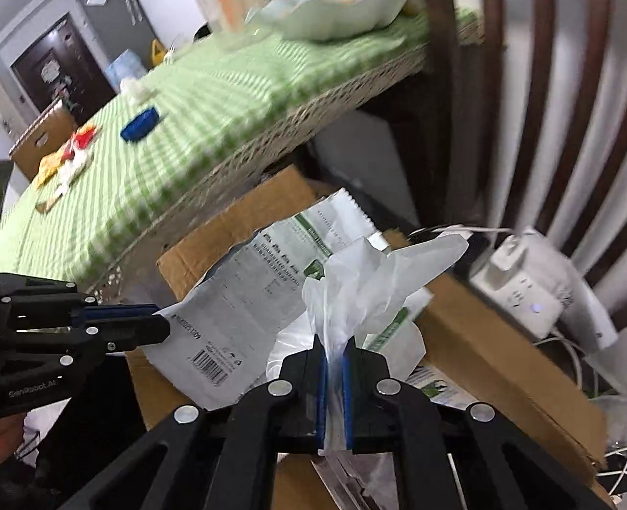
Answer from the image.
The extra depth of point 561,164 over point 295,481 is 50 mm.
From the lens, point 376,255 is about 131 mm away.
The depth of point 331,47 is 259 mm.
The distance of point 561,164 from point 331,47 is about 268 mm.
